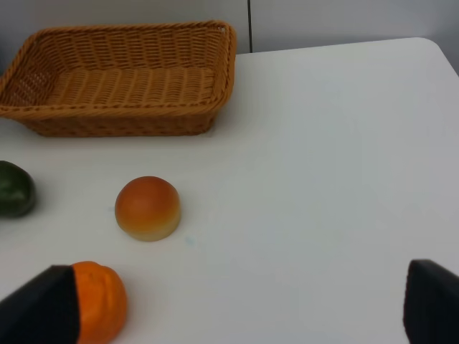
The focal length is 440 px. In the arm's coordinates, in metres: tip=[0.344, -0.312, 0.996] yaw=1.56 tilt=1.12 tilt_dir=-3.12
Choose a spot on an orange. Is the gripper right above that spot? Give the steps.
Orange: pixel (97, 300)
Where the gripper would land: below the image
Error right in the image ≈ -0.114 m
Error up in the image ≈ 0.099 m
Image right, in the arm's axes = (cos(yaw), sin(yaw)) = (cos(1.56), sin(1.56)) = (0.011, 1.000)
Image up, in the arm's axes = (-sin(yaw), cos(yaw)) = (-1.000, 0.011)
Move = error right × image right + error up × image up = -0.114 × (0.011, 1.000) + 0.099 × (-1.000, 0.011) = (-0.100, -0.113) m
Goal = tip + move = (0.344, -0.312) + (-0.100, -0.113) = (0.244, -0.425) m
Distance to move = √((-0.100)² + (-0.113)²) = 0.151 m
Lined up (within 0.02 m)? 0.151 ≥ 0.02, so no
